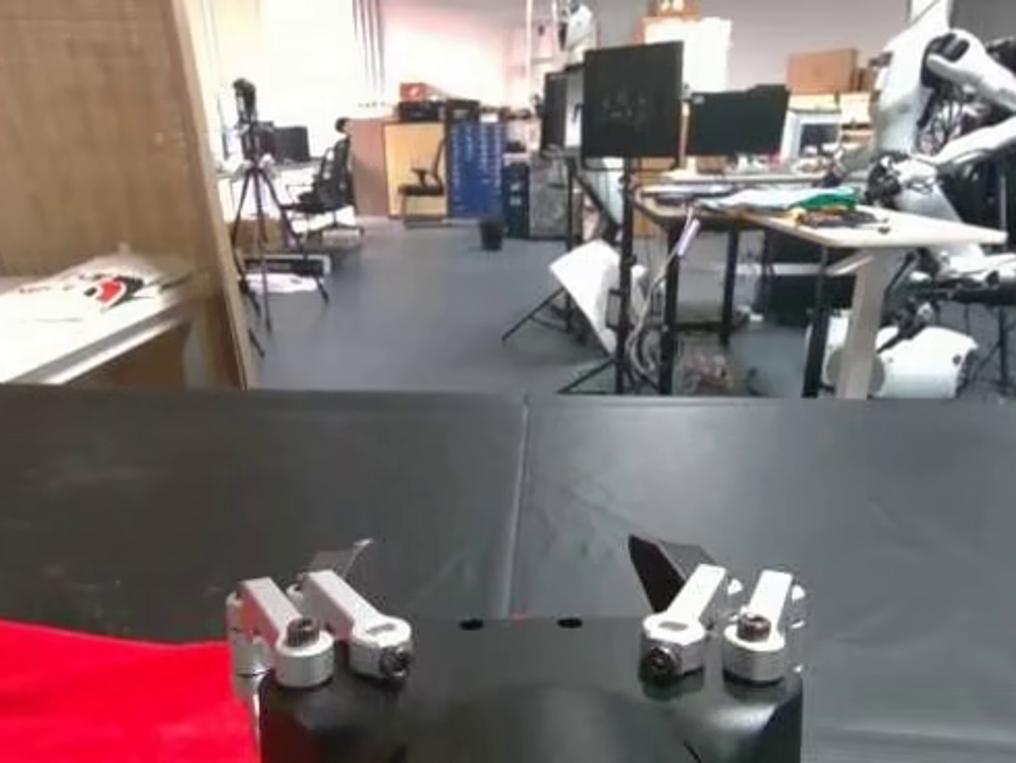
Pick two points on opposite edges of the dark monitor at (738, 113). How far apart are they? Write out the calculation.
Physical size ≈ 31.6 cm
Endpoints: (738, 92), (738, 154)
Apparent size = 154 − 92 = 62 px
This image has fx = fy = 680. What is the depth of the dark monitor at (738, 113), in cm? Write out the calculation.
Distance = focal length × physical size ÷ apparent size = 680 × 31.6 ÷ 62 = 346.6 cm
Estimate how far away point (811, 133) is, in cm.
471.6
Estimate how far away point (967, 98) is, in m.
2.277
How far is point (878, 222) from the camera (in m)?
1.527
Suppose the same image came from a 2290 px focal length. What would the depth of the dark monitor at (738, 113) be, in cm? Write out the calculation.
Distance = focal length × physical size ÷ apparent size = 2290 × 31.6 ÷ 62 = 1167.2 cm
